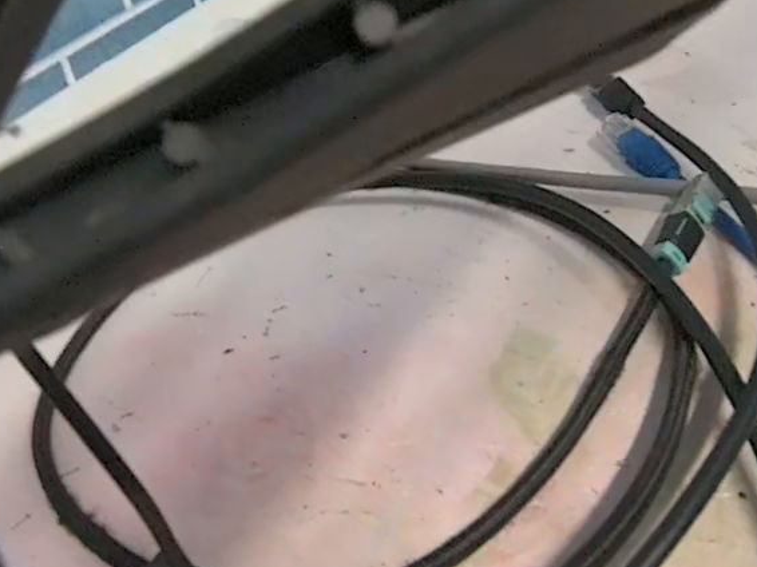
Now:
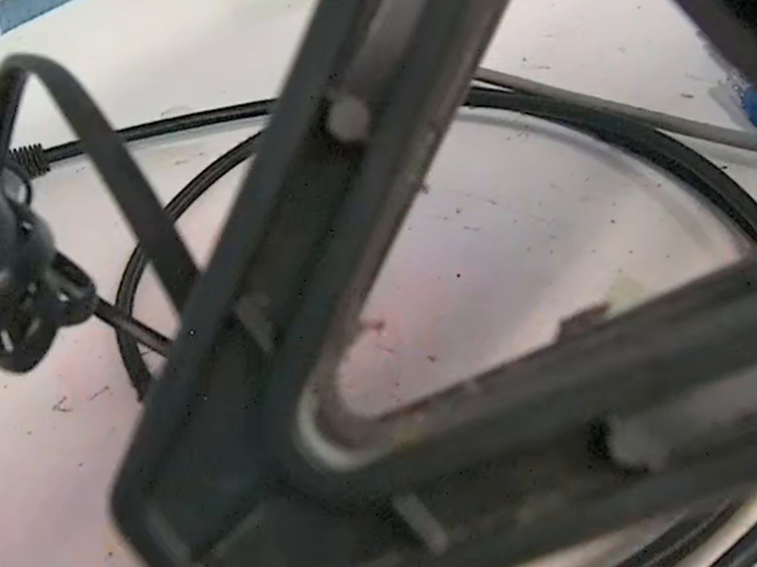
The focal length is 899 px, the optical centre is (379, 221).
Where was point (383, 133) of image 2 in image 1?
moved
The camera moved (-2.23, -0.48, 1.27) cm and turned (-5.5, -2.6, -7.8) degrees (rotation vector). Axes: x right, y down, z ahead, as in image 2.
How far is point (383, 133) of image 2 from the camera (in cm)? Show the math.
Same point in image 1: it moved, so can't triangulate
Estimated depth ≈ 5.8 cm
